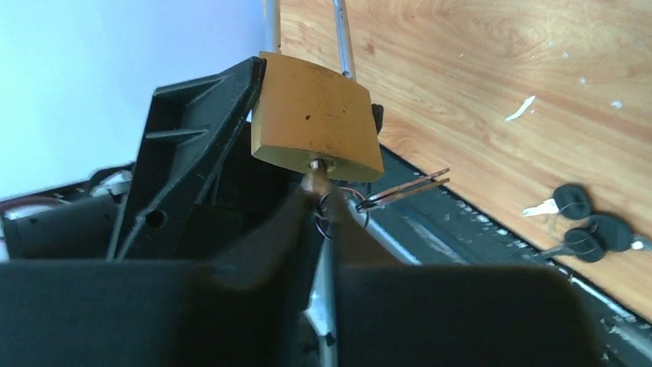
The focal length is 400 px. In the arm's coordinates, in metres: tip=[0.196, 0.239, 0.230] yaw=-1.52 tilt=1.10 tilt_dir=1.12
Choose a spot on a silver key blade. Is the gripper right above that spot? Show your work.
Silver key blade: pixel (643, 243)
Spot straight below the gripper: (375, 177)
Error right in the picture ~ 0.033 m
Error up in the picture ~ -0.088 m
Picture right, in the arm's axes = (cos(yaw), sin(yaw)) = (cos(-1.52), sin(-1.52)) = (0.051, -0.999)
Picture up, in the arm's axes = (-sin(yaw), cos(yaw)) = (0.999, 0.051)
Move = error right * picture right + error up * picture up = 0.033 * (0.051, -0.999) + (-0.088) * (0.999, 0.051) = (-0.086, -0.037) m
Goal = tip + move = (0.196, 0.239) + (-0.086, -0.037) = (0.110, 0.202) m
Length of the move = sqrt((-0.086)**2 + (-0.037)**2) = 0.094 m
Lined up (within 0.02 m)? 0.094 >= 0.02, so no
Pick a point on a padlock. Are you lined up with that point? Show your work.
Padlock: pixel (314, 125)
Spot straight below the gripper: (375, 177)
Error right in the picture ~ -0.009 m
Error up in the picture ~ 0.023 m
Picture right, in the arm's axes = (cos(yaw), sin(yaw)) = (cos(-1.52), sin(-1.52)) = (0.051, -0.999)
Picture up, in the arm's axes = (-sin(yaw), cos(yaw)) = (0.999, 0.051)
Move = error right * picture right + error up * picture up = -0.009 * (0.051, -0.999) + 0.023 * (0.999, 0.051) = (0.023, 0.010) m
Goal = tip + move = (0.196, 0.239) + (0.023, 0.010) = (0.219, 0.249) m
Length of the move = sqrt(0.023**2 + 0.010**2) = 0.025 m
Lined up (within 0.02 m)? 0.025 >= 0.02, so no
